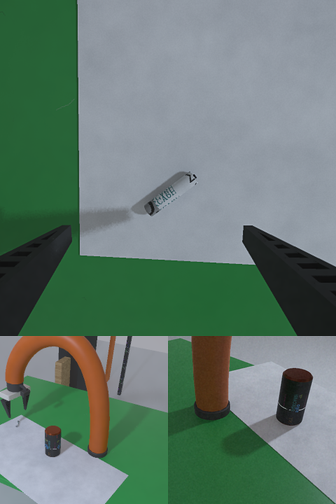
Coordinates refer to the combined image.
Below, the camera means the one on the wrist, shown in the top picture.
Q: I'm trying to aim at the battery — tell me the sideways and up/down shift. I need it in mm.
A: 11 millimeters to the right and 8 millimeters up
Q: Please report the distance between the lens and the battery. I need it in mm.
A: Roughly 175 millimeters
